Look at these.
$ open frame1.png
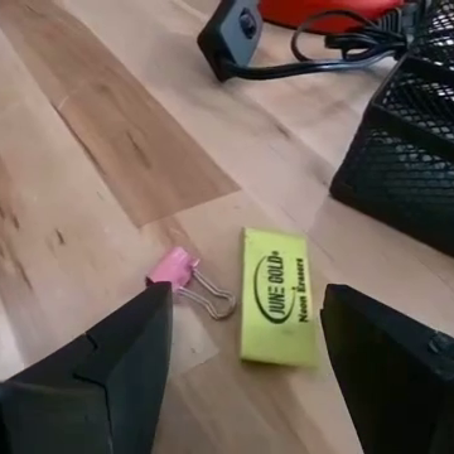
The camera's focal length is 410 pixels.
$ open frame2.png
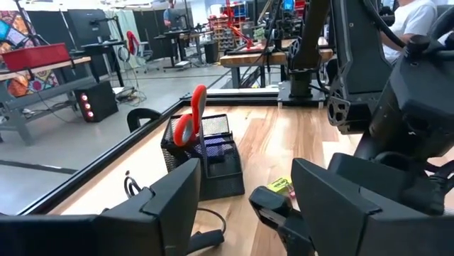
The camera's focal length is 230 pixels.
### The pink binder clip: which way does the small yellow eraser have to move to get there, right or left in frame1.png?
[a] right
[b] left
[b] left

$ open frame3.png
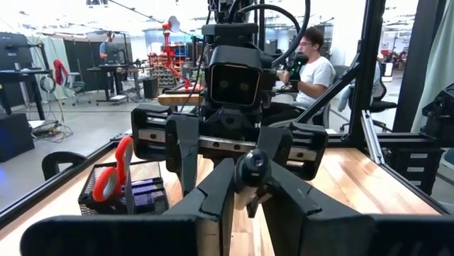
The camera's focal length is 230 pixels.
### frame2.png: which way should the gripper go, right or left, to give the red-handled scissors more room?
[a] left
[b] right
[b] right

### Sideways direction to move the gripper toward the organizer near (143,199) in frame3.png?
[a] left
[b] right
[a] left

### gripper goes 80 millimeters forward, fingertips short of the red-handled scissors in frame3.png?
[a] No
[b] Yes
[b] Yes

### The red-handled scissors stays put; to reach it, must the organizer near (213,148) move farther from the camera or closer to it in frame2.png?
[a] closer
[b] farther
[a] closer

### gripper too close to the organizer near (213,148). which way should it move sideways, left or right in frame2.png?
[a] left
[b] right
[b] right

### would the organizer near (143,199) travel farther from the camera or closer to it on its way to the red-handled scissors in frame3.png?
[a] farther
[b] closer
[b] closer

